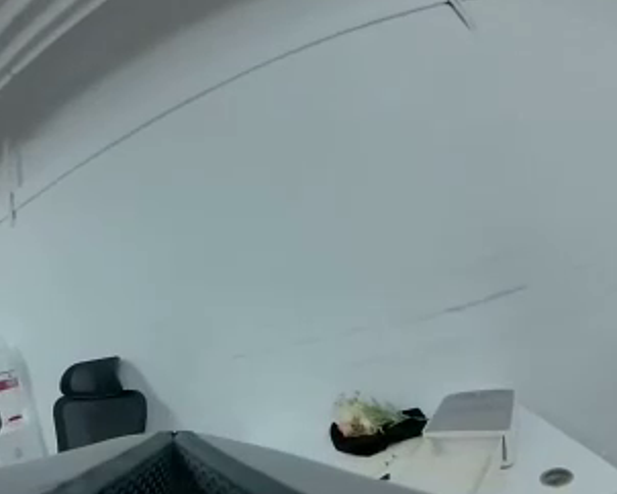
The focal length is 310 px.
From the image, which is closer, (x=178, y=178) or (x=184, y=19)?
(x=178, y=178)

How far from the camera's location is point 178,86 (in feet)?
4.18

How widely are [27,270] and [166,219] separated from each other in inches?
39.29

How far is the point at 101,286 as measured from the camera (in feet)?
3.83

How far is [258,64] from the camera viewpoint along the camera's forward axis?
1243 mm

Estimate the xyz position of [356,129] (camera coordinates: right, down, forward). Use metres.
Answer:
(0.186, -0.417, 1.159)

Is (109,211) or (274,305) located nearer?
(274,305)

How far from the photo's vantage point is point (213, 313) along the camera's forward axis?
1.10 m

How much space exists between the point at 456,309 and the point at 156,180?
1235 millimetres

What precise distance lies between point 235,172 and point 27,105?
5.646ft

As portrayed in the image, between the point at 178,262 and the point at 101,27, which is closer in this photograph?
the point at 178,262

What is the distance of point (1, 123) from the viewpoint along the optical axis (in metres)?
1.45

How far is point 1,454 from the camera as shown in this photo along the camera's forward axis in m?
0.83

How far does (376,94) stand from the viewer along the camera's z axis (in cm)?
117.1

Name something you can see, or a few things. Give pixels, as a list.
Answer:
- box [475, 415]

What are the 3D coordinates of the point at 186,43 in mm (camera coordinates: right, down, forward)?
(-501, -1014, 1309)

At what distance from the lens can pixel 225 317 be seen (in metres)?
1.10

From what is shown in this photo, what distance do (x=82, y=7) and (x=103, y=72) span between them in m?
0.40
